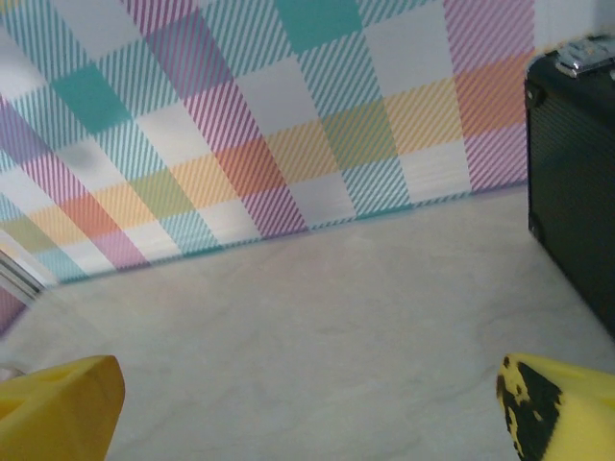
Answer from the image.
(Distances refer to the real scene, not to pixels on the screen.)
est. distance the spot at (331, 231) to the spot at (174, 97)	30.0 cm
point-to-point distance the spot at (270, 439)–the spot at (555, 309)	31.4 cm
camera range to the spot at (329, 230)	60.0 cm
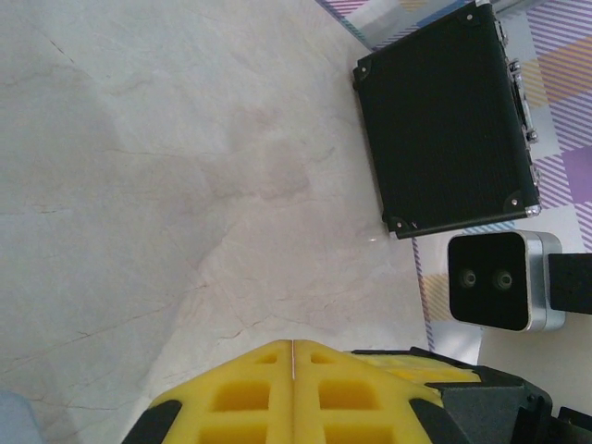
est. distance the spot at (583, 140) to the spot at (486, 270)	58.9 cm
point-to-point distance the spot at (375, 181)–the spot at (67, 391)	50.4 cm
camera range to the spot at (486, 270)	16.1 cm
